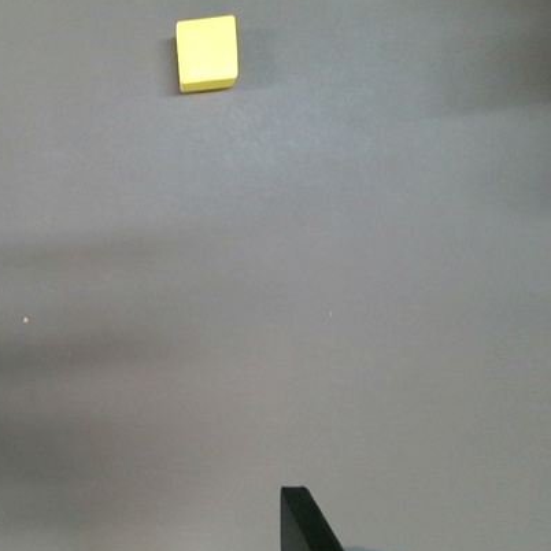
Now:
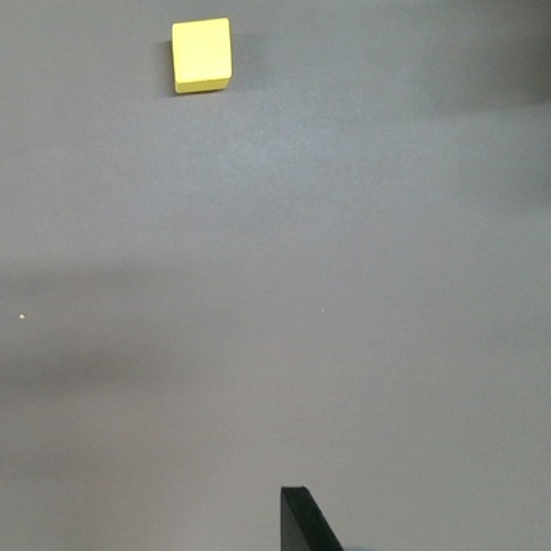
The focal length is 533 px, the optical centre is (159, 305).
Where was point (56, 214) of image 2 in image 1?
[60, 216]
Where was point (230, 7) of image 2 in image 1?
[237, 3]
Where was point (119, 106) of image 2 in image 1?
[123, 105]
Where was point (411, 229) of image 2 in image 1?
[422, 230]
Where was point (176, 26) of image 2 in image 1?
[180, 24]
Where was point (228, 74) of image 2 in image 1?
[234, 73]
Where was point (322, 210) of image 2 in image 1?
[331, 211]
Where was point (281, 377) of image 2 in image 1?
[288, 379]
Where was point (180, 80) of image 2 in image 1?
[185, 79]
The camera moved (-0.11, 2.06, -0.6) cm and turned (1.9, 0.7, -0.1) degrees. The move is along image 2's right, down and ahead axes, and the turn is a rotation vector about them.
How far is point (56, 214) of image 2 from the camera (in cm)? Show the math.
Same point in image 1: (60, 216)
Lens distortion: small
Without the rotation = (60, 216) rotated by (-1.9, -0.7, 0.1) degrees = (54, 234)
Parallax in y = 234 - 214 = 20 px
Pixels from centre = 234 - 305 = -71 px
Depth = (focal length × move down - pixels from centre × move ahead) / parallax = (533 × 2.06 - (-71) × (-0.6)) / 20 = (1097.98 - 42.6) / 20 = 1055.38 / 20 = 52.8 cm
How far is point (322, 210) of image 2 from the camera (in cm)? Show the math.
Same point in image 1: (331, 211)
Lens distortion: small
Without the rotation = (331, 211) rotated by (-1.9, -0.7, 0.1) degrees = (323, 230)
Parallax in y = 230 - 210 = 20 px
Pixels from centre = 230 - 305 = -75 px
Depth = (focal length × move down - pixels from centre × move ahead) / parallax = (533 × 2.06 - (-75) × (-0.6)) / 20 = (1097.98 - 45) / 20 = 1052.98 / 20 = 52.6 cm
